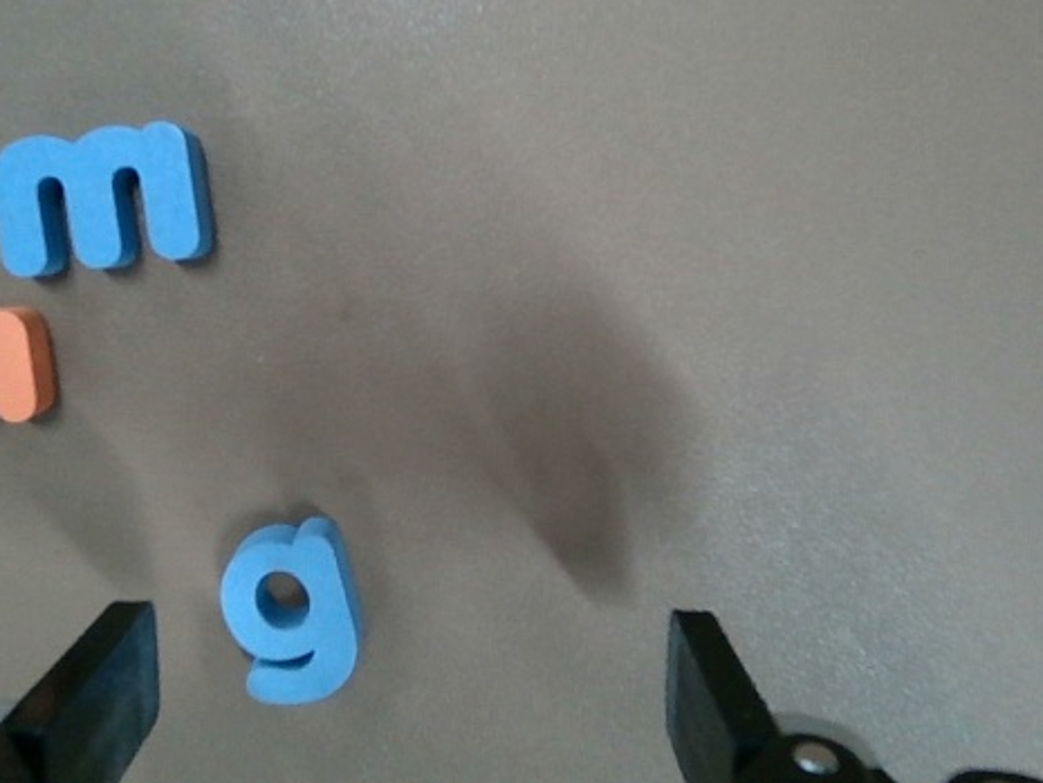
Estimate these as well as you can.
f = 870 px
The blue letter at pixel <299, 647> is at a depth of 0.162 metres.
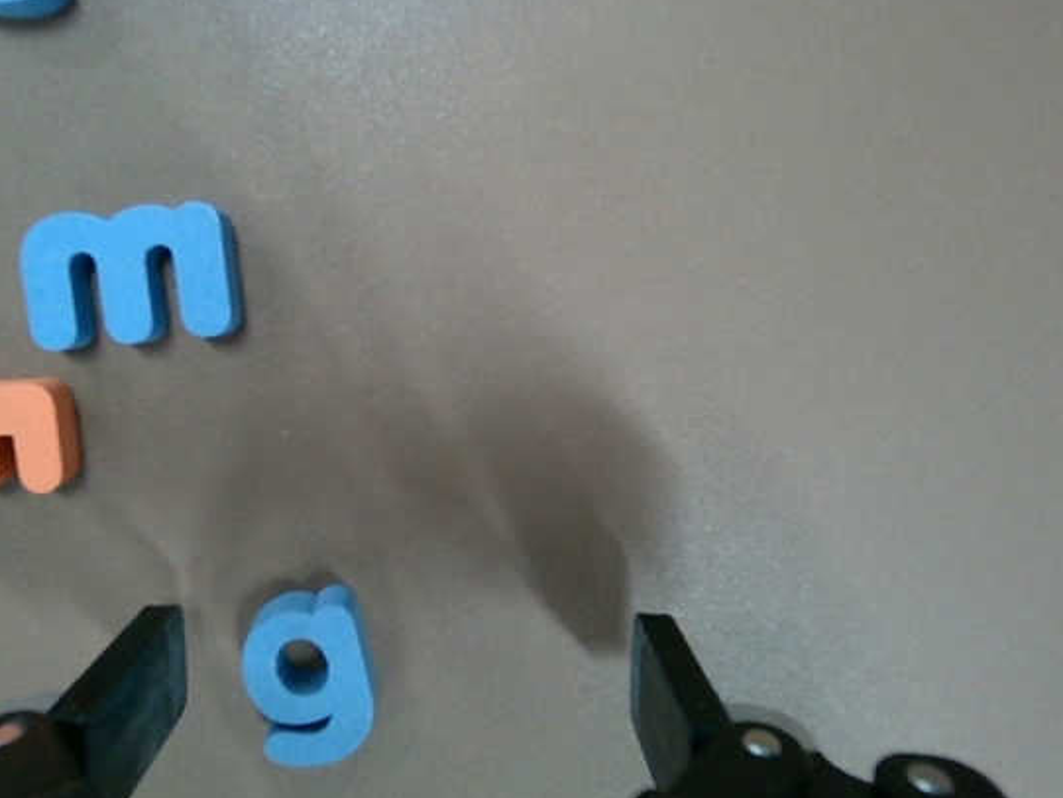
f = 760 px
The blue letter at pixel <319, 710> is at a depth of 0.146 metres.
